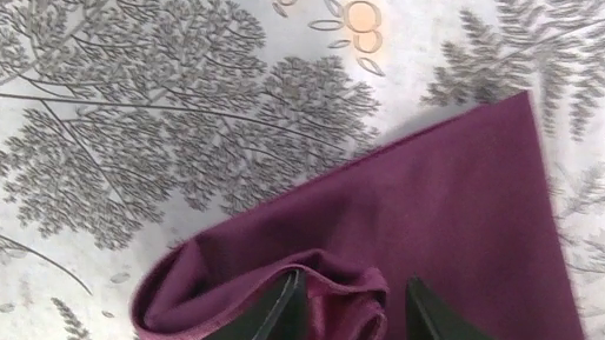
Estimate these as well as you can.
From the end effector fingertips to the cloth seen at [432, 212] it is 5.1 cm.
